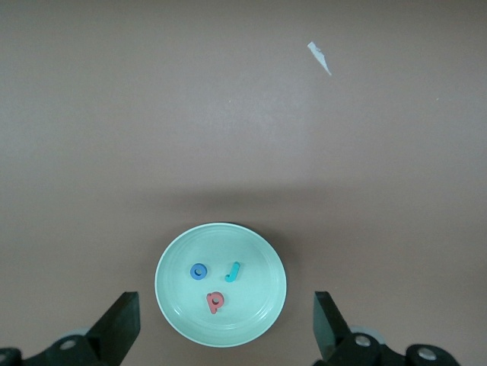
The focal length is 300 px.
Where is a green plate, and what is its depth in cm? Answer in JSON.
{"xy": [254, 297], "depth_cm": 46.1}
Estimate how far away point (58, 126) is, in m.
0.44
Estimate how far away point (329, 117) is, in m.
0.43
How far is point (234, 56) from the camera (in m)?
0.42
